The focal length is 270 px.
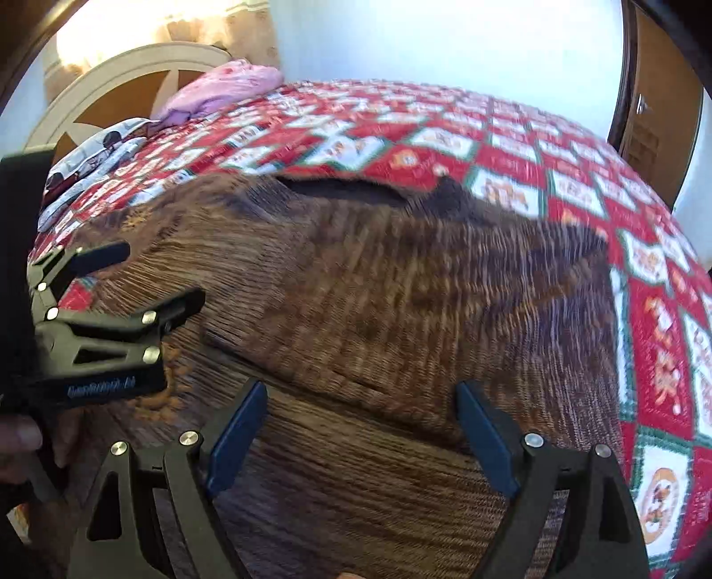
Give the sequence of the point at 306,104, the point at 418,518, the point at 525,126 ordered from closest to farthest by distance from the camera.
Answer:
the point at 418,518 → the point at 525,126 → the point at 306,104

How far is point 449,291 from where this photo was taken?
5.63 inches

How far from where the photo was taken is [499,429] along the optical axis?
7.2 centimetres

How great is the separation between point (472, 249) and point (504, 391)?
8.8cm

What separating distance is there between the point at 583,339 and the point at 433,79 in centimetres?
215.0

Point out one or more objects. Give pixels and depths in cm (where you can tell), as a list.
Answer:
- sweater (378, 290): 14.7 cm
- bedspread (658, 379)

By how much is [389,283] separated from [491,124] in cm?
49.9

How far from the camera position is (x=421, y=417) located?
0.108 m

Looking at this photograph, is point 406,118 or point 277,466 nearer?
point 277,466

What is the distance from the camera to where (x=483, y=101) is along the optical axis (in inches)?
24.22

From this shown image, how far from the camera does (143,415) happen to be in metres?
0.109

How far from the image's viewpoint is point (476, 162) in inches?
10.67

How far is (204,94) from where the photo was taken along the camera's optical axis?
2.466 feet

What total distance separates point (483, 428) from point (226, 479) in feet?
0.275

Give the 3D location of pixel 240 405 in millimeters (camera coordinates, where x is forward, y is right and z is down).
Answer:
(85, -41, 35)

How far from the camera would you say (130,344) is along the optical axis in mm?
89

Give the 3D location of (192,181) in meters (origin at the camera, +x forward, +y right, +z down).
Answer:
(0.273, -0.211, -0.158)

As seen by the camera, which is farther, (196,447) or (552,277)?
(552,277)
